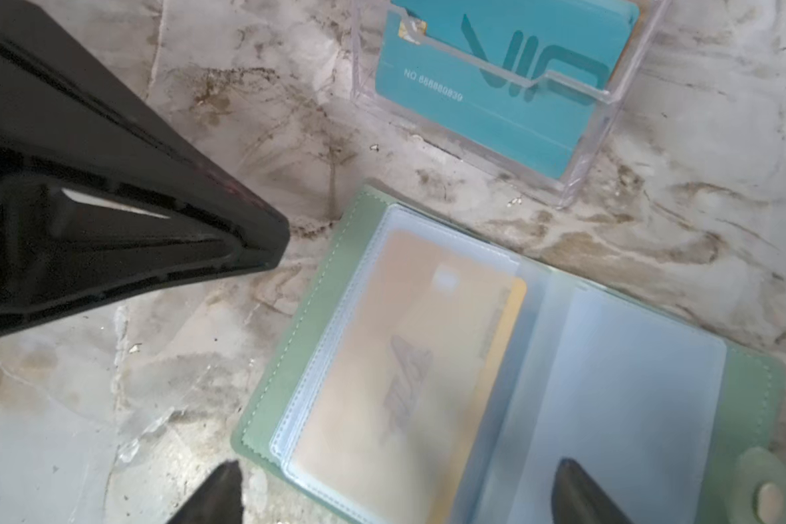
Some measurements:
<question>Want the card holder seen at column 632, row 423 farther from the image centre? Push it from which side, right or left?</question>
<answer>Left.</answer>
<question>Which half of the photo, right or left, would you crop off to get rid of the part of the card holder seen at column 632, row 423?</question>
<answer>Right.</answer>
